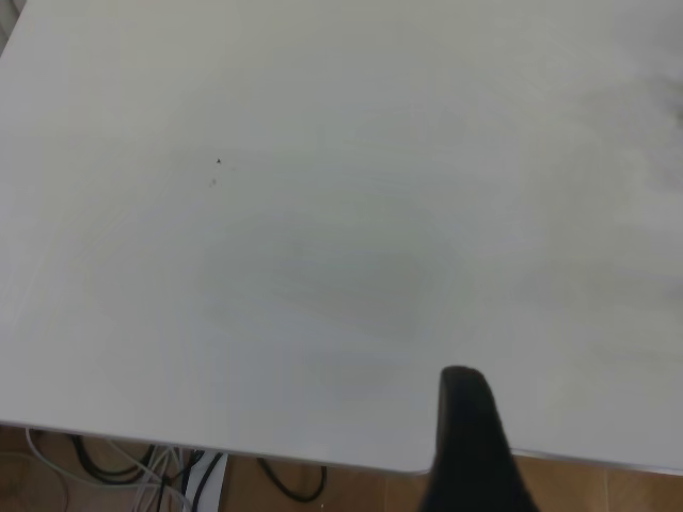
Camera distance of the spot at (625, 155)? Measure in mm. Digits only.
573

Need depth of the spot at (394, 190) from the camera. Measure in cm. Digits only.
55.3

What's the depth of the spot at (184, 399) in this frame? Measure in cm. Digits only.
47.5

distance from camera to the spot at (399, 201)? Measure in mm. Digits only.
549

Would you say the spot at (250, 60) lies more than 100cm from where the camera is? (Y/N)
N

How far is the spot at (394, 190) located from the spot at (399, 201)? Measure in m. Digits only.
0.011

